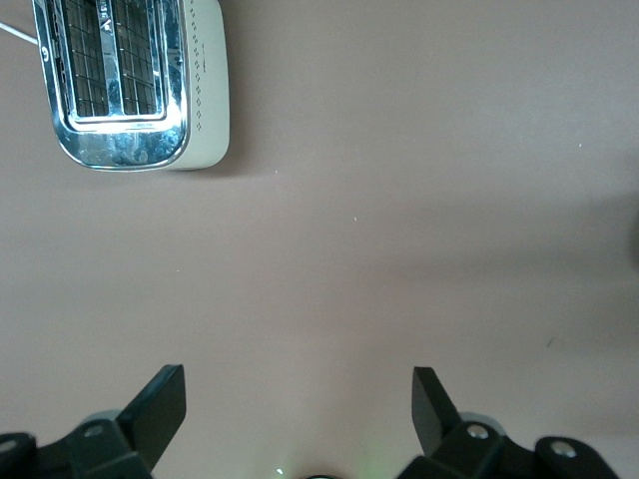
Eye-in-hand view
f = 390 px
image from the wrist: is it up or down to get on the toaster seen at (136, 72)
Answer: Up
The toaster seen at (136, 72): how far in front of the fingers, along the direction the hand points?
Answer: Roughly 29.6 cm
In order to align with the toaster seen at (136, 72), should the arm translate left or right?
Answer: Left
